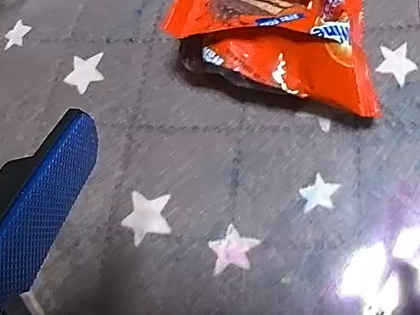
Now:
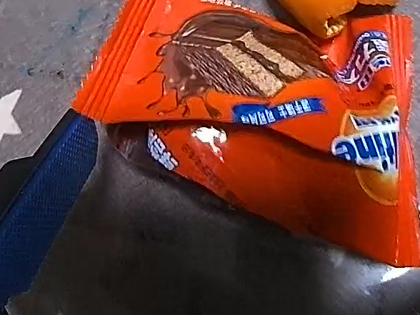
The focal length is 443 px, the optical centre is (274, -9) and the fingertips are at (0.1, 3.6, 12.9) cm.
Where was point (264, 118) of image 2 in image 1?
[273, 23]
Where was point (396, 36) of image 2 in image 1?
out of view
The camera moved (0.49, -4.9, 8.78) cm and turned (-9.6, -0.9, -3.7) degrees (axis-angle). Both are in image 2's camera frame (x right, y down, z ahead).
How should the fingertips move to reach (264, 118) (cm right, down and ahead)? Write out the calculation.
Match in image 1: (273, 23)
Lens distortion: small
Corrected for the turn = (273, 23) rotated by (9.6, 0.9, 3.7) degrees = (280, -51)
Parallax in y = -51 - 118 = -169 px
Pixels from centre = -51 - (-9) = -42 px
Depth = (focal length * move down - pixels from centre * move ahead) / parallax = (443 * (-4.9) - (-42) * 8.78) / (-169) = (-2170.7 - (-368.76)) / (-169) = -1801.94 / (-169) = 10.7 cm
Right of the camera = (x - centre x) * depth / focal length = (264 - 274) * 10.7 / 443 = -0.2 cm
Down from the camera = (y - centre y) * depth / focal length = (118 - (-9)) * 10.7 / 443 = 3.1 cm
From the fingertips = (right, down, depth) - fingertips = (-0.2, 3.1, 10.7) - (0.1, 3.6, 12.9) = (-0.3, -0.5, -2.2) cm
Between the fingers? maybe
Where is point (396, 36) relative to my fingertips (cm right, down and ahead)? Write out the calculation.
Match in image 1: out of view, so can't triangulate
Depth by eye ≈ 14.4 cm
Right of the camera = (x - centre x) * depth / focal length = (396 - 274) * 14.4 / 443 = 4.0 cm
Down from the camera = (y - centre y) * depth / focal length = (36 - (-9)) * 14.4 / 443 = 1.5 cm
From the fingertips = (right, down, depth) - fingertips = (4.0, 1.5, 14.4) - (0.1, 3.6, 12.9) = (3.9, -2.1, 1.5) cm
Between the fingers? no
